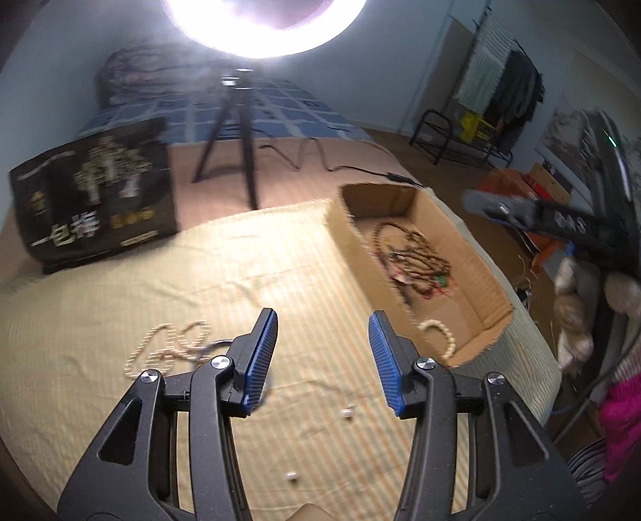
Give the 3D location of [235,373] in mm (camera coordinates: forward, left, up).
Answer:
(73, 29, -40)

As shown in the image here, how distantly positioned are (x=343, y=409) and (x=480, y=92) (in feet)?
7.371

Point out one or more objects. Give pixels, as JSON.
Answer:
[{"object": "black bag", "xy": [95, 196]}, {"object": "pink sleeve", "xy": [620, 425]}, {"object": "striped cloth", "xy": [100, 320]}, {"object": "pale bead necklace", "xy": [168, 344]}, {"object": "thin metal ring", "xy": [212, 344]}]

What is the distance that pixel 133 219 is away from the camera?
0.719 ft

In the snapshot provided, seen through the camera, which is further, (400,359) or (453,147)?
(453,147)

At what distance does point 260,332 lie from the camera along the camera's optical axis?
0.096 metres

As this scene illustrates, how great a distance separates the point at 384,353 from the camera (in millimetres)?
88

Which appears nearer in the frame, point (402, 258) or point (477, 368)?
point (477, 368)

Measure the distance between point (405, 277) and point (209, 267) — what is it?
0.244 metres

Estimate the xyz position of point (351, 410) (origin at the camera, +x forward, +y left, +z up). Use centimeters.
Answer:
(19.4, -2.7, -14.5)

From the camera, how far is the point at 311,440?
16.8 cm

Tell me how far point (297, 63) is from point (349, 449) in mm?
1754

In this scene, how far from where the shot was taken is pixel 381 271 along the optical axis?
0.233 metres

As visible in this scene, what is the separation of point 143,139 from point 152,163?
0.029 m

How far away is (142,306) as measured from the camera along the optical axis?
0.667 ft

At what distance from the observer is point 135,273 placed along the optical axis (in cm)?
22.4

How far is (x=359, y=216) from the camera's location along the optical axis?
1.222ft

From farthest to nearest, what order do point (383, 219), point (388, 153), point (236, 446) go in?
point (388, 153) > point (383, 219) > point (236, 446)
